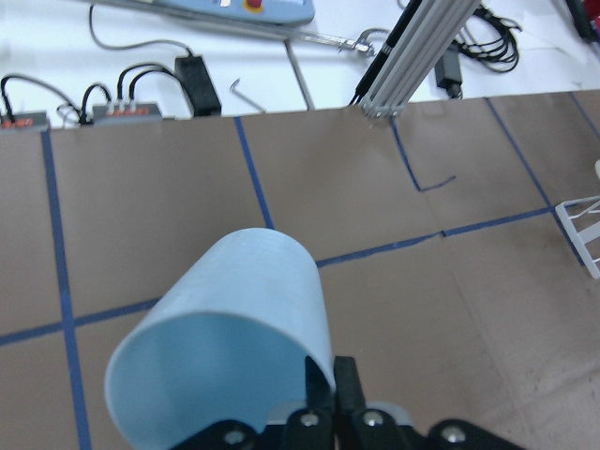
<question>Nearer to camera: the point at (321, 168), or the point at (525, 33)?</question>
<answer>point at (321, 168)</answer>
<question>Please verify whether the lens is less than 8 centimetres from the point at (138, 394).</question>
<answer>No</answer>
<question>Tell me: the point at (82, 247) or the point at (341, 76), which is nearer the camera?</question>
<answer>point at (82, 247)</answer>
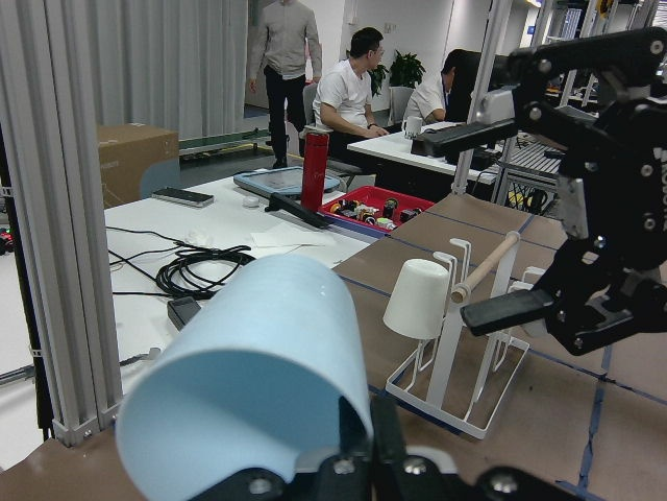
<question>Nearer to camera: the point at (220, 240), or the point at (89, 143)?</question>
<answer>point at (89, 143)</answer>
<question>Please verify whether the lens is less than 60 centimetres from the point at (203, 263).</question>
<answer>No</answer>
<question>Tell me: the point at (119, 246) or the point at (253, 323), which is nearer the camera?</question>
<answer>point at (253, 323)</answer>
